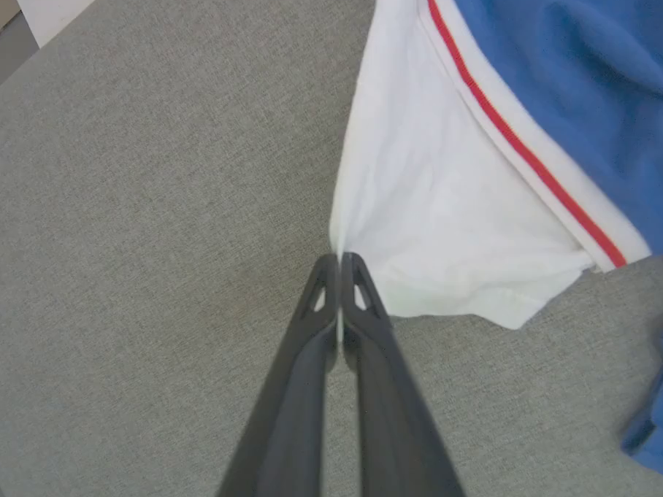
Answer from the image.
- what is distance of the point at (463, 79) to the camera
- 0.148 m
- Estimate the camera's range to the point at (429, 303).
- 0.154 m
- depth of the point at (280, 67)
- 0.159 m
